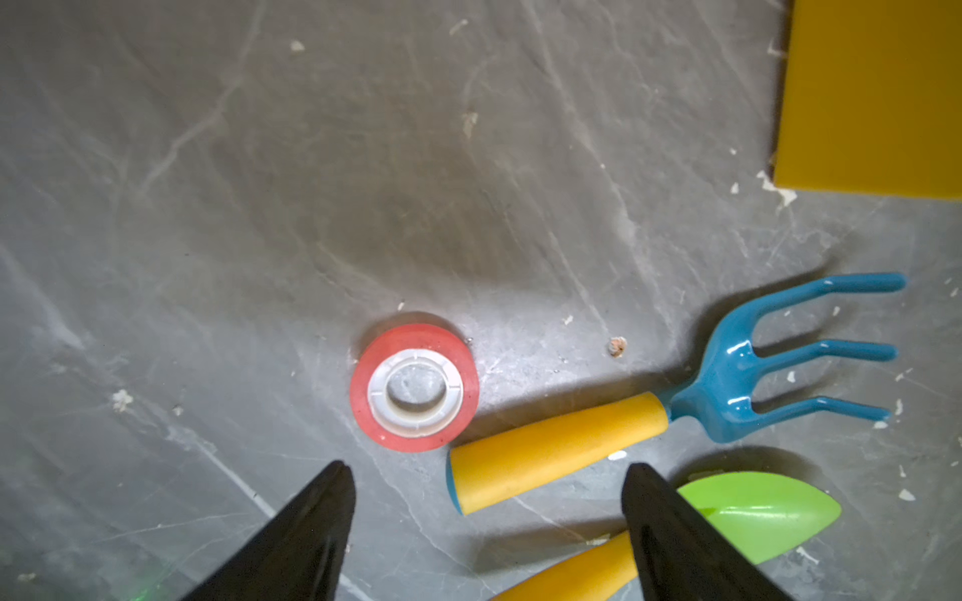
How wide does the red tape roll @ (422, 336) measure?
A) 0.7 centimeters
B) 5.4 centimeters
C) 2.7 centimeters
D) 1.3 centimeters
B)
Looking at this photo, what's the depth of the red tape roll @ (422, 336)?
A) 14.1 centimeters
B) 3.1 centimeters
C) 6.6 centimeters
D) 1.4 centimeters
A)
